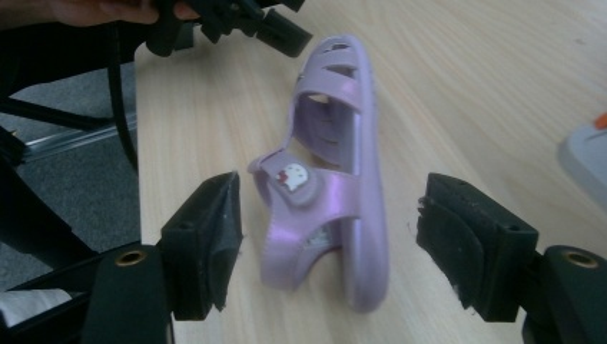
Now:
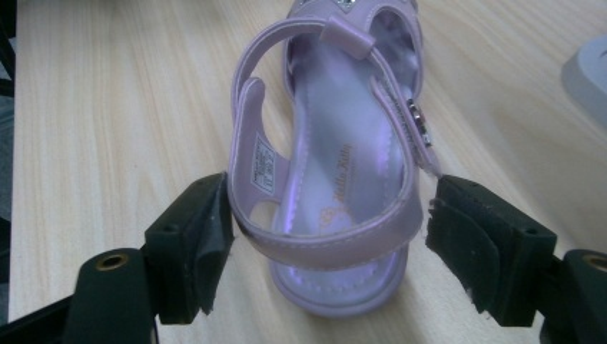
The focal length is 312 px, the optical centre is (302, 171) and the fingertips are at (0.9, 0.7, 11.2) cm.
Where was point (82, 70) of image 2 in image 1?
[187, 125]
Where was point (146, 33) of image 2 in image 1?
[235, 99]
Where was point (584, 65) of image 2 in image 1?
[573, 146]
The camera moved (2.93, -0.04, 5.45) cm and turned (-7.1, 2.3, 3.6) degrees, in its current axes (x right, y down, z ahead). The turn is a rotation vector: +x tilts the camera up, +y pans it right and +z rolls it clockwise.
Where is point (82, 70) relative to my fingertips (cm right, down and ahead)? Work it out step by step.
In image 1: (187, 125)
Lens distortion: small
Without the rotation = (187, 125) rotated by (7.1, -2.3, -3.6) degrees = (165, 92)
Shift in x = 165 - 82 = 83 px
Pixels from centre = 165 - 302 = -137 px
Depth = (focal length * move right - pixels from centre * move ahead) / shift = (312 * 2.93 - (-137) * 5.45) / 83 = (914.16 - (-746.65)) / 83 = 1660.81 / 83 = 20.0 cm
Right of the camera ≈ -14.3 cm
Down from the camera ≈ -6.5 cm
From the fingertips = (right, down, depth) - fingertips = (-14.3, -6.5, 20.0) - (0.9, 0.7, 11.2) = (-15.2, -7.2, 8.8) cm
Between the fingers? no
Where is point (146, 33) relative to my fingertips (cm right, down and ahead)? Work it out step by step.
In image 1: (235, 99)
Lens distortion: small
Without the rotation = (235, 99) rotated by (7.1, -2.3, -3.6) degrees = (213, 61)
Shift in x = 213 - 146 = 67 px
Pixels from centre = 213 - 302 = -89 px
Depth = (focal length * move right - pixels from centre * move ahead) / shift = (312 * 2.93 - (-89) * 5.45) / 67 = (914.16 - (-485.05)) / 67 = 1399.21 / 67 = 20.9 cm
Right of the camera ≈ -10.6 cm
Down from the camera ≈ -9.3 cm
From the fingertips = (right, down, depth) - fingertips = (-10.6, -9.3, 20.9) - (0.9, 0.7, 11.2) = (-11.5, -10.0, 9.7) cm
Between the fingers? no
